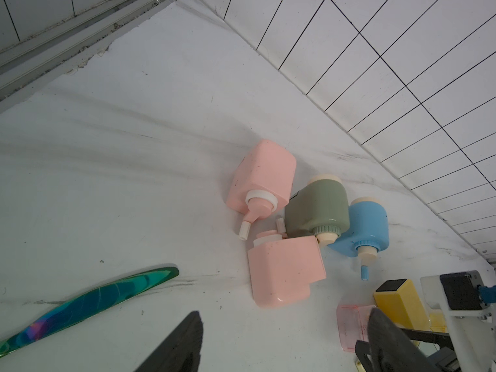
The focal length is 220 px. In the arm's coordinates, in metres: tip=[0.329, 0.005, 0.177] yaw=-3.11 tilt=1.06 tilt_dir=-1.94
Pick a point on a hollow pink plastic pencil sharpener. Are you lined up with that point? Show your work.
Hollow pink plastic pencil sharpener: pixel (284, 268)
Going straight down, the gripper lands at: (183, 314)
Offset right in the image ≈ 0.082 m
Offset up in the image ≈ 0.041 m
Image right, in the arm's axes = (cos(yaw), sin(yaw)) = (cos(-3.11), sin(-3.11)) = (-1.000, -0.032)
Image up, in the arm's axes = (-sin(yaw), cos(yaw)) = (0.032, -1.000)
Move = offset right × image right + offset up × image up = 0.082 × (-1.000, -0.032) + 0.041 × (0.032, -1.000) = (-0.081, -0.044) m
Target = tip + move = (0.329, 0.005) + (-0.081, -0.044) = (0.248, -0.039) m
Distance to move = √((-0.081)² + (-0.044)²) = 0.092 m
Lined up (within 0.02 m)? 0.092 ≥ 0.02, so no
